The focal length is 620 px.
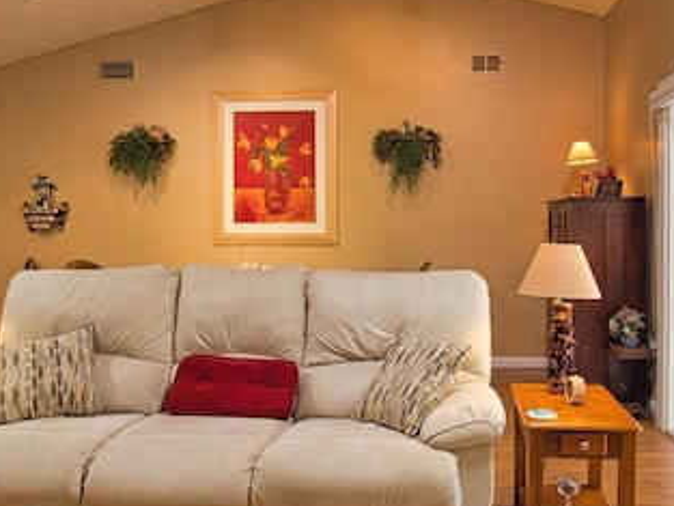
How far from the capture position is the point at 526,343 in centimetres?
557

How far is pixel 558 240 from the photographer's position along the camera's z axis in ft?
14.9

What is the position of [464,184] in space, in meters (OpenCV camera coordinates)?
(1.19, -0.64, 5.58)

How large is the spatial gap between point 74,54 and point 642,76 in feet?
16.6

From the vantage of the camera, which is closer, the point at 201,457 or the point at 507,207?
the point at 201,457

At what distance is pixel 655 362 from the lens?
3989 millimetres

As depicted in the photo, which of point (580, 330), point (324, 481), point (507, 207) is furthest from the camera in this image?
point (507, 207)

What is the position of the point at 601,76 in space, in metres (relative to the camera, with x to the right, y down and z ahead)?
(2.39, -1.59, 5.27)

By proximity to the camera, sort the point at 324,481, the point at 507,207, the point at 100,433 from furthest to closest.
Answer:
1. the point at 507,207
2. the point at 100,433
3. the point at 324,481

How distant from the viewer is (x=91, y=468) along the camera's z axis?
2411mm

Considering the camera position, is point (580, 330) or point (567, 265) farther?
point (580, 330)

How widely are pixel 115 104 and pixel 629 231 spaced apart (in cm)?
472

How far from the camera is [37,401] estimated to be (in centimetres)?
287

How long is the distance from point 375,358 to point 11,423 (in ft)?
5.10

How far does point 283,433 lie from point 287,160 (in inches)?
141

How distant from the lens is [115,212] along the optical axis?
20.0ft

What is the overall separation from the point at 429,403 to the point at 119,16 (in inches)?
189

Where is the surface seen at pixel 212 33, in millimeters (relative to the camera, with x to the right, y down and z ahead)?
(-1148, -2076, 5870)

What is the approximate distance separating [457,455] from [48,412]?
1783mm

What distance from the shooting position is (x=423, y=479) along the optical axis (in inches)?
85.9

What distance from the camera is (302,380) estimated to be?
2.90 metres

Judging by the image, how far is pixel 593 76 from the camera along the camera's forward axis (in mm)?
5298
